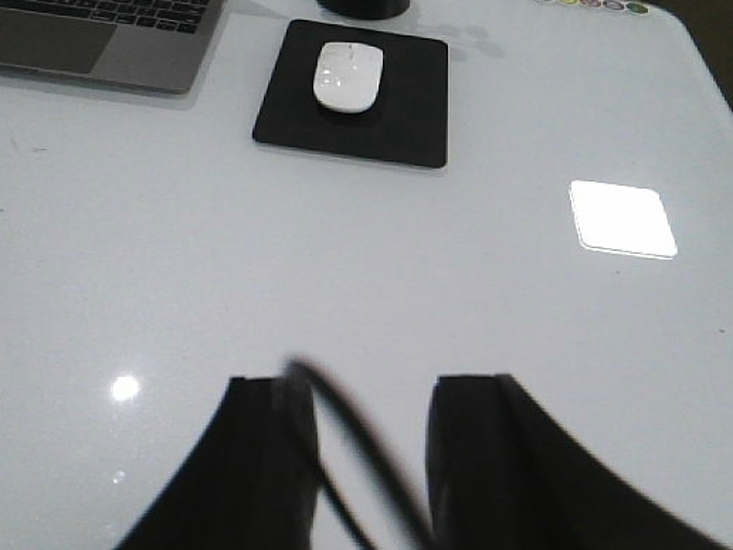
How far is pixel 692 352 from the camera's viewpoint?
18.73 inches

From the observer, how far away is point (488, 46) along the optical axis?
0.715 meters

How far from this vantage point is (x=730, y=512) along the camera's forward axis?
0.402 metres

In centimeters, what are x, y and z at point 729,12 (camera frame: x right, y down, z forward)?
(68.3, -49.6, 131.4)

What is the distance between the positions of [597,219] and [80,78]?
44.4cm

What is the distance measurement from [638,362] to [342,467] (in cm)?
21.1

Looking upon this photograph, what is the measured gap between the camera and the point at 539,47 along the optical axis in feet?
2.376

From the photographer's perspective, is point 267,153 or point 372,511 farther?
point 267,153

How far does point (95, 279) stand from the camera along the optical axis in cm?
45.5

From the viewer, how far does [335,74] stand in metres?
0.607

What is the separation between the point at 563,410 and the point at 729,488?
0.098m

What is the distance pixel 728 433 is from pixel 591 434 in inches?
3.43

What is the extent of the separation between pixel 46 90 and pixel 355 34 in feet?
0.970

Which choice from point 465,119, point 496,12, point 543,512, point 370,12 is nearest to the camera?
point 543,512

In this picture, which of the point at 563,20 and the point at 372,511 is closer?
the point at 372,511

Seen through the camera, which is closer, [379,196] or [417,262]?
[417,262]

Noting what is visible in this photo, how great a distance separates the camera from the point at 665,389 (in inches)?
17.82

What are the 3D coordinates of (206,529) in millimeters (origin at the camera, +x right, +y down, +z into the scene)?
(-17, 27, 76)

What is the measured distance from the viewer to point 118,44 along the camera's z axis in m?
0.621

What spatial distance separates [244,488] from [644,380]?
0.421 m

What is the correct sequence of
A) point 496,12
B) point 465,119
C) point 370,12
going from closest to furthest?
point 465,119, point 370,12, point 496,12

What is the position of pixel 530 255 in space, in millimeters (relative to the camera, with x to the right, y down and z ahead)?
(122, -14, 519)

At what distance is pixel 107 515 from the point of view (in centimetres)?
35.9
